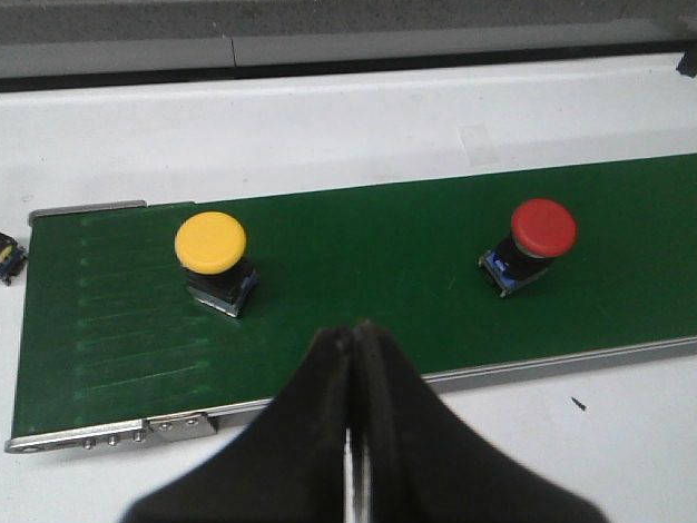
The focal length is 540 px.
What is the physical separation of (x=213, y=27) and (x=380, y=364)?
1.454 feet

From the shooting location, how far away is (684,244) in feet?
1.358

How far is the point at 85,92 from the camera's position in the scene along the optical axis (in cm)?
50.8

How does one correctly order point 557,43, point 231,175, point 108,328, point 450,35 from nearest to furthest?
point 108,328 → point 231,175 → point 450,35 → point 557,43

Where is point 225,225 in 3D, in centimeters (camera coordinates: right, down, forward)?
(-6.8, -2.0, 29.9)

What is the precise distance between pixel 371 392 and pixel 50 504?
0.368m

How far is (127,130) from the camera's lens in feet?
1.623

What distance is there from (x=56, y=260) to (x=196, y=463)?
0.167 m

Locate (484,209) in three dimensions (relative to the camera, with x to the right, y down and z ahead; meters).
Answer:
(0.103, -0.039, 0.412)

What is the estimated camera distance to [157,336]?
35.1 cm

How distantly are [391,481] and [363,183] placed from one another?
0.435 metres

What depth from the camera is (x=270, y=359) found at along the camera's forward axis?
351mm

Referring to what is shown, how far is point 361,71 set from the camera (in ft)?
1.811

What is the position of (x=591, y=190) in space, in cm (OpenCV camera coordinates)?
(19.0, -5.5, 42.7)

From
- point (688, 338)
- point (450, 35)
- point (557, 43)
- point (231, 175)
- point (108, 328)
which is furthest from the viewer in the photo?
point (557, 43)

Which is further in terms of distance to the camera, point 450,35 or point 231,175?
point 450,35

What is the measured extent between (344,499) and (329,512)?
0.070 ft

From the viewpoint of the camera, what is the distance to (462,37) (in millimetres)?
537

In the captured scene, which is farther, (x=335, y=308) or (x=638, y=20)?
(x=638, y=20)

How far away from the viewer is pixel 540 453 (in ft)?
1.349

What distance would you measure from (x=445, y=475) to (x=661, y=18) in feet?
2.068

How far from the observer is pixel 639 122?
554 millimetres

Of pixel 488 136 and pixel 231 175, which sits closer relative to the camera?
pixel 231 175
